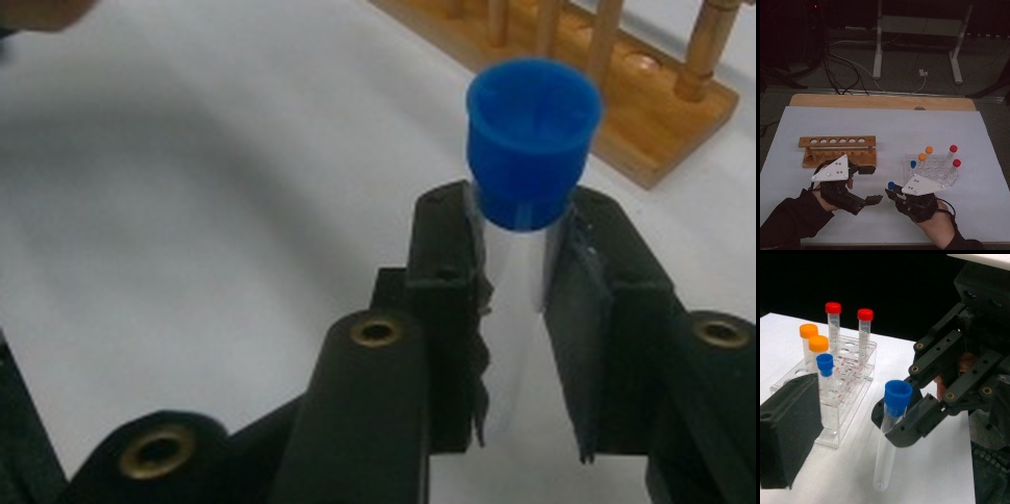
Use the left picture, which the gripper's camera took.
Q: How broad is the blue cap located at x=533, y=141? In millimetres, please. Tell me briefly.
A: 12 millimetres or so.
Q: So how far away from us is the blue cap located at x=533, y=141 in this picture? In millimetres, please. Tell me briefly.
A: That's 60 millimetres.
Q: The blue cap located at x=533, y=141 — how long is it? In millimetres, please. Tell me briefly.
A: Maybe 20 millimetres.
